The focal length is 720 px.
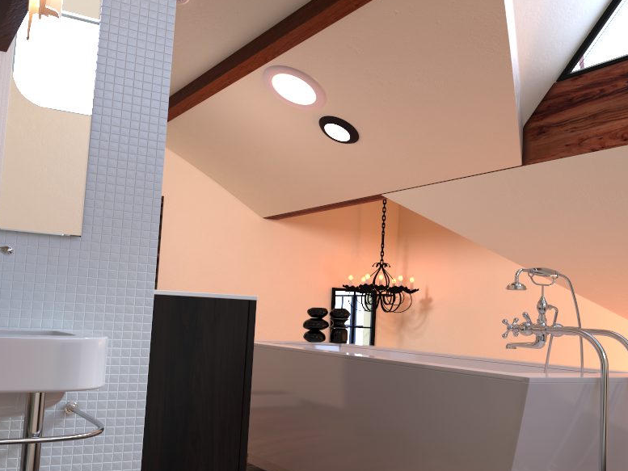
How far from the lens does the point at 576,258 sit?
11.5 feet

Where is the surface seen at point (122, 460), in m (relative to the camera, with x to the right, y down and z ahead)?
(-0.40, 0.47, 1.46)

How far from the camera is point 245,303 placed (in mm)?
1900

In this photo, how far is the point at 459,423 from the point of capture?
2.33m

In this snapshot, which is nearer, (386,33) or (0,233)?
(0,233)

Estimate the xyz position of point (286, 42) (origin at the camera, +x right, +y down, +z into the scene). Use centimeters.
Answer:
(-13, -88, 330)

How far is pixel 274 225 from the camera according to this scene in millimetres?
5659

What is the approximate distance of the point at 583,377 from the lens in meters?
2.24

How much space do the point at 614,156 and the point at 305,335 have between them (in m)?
1.92

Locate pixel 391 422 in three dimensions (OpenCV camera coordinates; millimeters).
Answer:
(285, 687, 2626)

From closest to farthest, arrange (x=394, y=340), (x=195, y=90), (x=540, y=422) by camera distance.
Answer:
(x=540, y=422) < (x=195, y=90) < (x=394, y=340)

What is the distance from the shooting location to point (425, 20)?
289cm

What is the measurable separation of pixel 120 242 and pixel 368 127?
2.46m

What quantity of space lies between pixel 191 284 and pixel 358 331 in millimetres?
1552

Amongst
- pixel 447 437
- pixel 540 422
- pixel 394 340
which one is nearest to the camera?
pixel 540 422

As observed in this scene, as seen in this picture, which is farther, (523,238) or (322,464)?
(523,238)

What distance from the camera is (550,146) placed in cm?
330

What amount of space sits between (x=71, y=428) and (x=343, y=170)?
308cm

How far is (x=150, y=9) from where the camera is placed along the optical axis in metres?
1.58

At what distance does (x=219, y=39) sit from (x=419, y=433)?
2.19m

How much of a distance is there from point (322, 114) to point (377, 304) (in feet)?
7.43

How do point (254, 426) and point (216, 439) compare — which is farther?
point (254, 426)

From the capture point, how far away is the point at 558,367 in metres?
2.89
